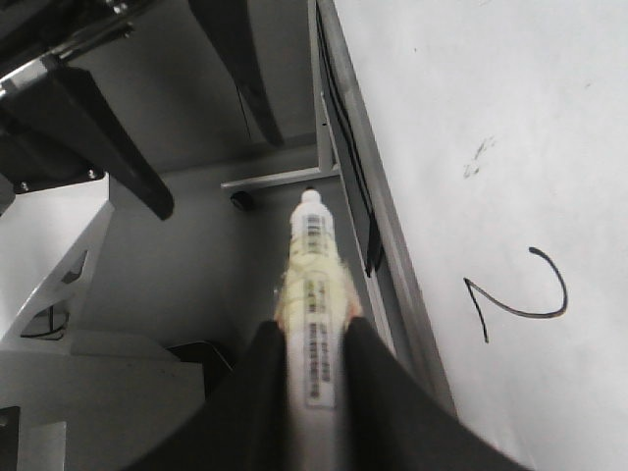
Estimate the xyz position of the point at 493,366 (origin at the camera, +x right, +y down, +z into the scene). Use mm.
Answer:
(100, 81, 277)

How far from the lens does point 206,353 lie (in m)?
1.041

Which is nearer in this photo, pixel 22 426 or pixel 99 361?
pixel 22 426

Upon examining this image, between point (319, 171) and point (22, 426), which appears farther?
point (319, 171)

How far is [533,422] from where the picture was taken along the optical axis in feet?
0.827

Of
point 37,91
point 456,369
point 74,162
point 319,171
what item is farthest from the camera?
point 319,171

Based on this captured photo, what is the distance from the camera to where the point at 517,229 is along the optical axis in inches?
10.70

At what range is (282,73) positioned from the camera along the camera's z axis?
3.659 feet

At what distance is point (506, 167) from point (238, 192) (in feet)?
3.717

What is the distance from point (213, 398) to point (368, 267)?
65.5 centimetres

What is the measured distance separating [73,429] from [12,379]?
0.108 meters

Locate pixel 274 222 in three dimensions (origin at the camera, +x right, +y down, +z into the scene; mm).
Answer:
(-121, -9, 1331)

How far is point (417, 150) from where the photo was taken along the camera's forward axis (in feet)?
1.147

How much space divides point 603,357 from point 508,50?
17.9 centimetres

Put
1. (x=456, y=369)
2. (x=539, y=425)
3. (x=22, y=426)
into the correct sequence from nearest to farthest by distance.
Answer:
1. (x=539, y=425)
2. (x=456, y=369)
3. (x=22, y=426)

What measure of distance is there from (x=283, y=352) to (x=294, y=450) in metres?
0.021

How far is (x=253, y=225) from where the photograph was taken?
1.336 metres

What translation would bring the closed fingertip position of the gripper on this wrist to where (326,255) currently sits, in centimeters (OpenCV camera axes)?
(0.2, -2.4, 1.2)

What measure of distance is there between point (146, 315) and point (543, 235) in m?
1.157

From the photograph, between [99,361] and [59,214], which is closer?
[59,214]

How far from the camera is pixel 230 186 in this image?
53.38 inches

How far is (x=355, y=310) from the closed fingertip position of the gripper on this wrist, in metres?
0.014

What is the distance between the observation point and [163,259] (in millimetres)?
1314

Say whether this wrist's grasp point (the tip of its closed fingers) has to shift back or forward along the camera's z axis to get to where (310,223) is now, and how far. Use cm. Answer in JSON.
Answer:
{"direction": "forward", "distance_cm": 2.6}

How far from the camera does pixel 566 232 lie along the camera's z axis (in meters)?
0.247

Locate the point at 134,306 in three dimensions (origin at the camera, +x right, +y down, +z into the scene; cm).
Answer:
(-47.6, 21.2, 125.8)

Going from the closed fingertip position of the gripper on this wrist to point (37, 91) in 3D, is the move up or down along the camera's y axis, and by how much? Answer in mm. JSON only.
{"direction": "up", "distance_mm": 78}
